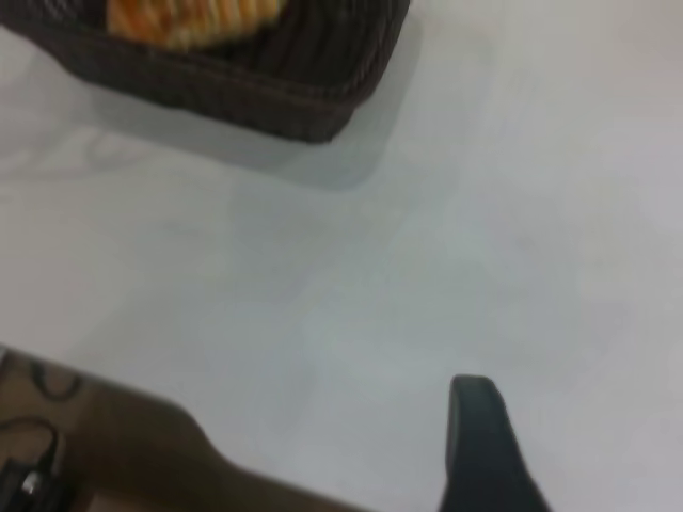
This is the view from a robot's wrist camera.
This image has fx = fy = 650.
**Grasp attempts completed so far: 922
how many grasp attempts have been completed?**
922 grasp attempts have been completed so far.

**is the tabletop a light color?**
Yes, it's whitish.

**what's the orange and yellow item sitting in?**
A dark brown basket.

**Estimate the distance between the camera and the basket at (279, 85). Give it in centimetres. Don't use digits.**
forty-two centimetres

**how much further back is the point at (384, 186) compared to the point at (301, 468)
Give it in centimetres. Don't use digits.**
nine centimetres

**What's the camera depth reading for the point at (164, 261)? Give it in centimetres. Don't use digits.**
forty-eight centimetres

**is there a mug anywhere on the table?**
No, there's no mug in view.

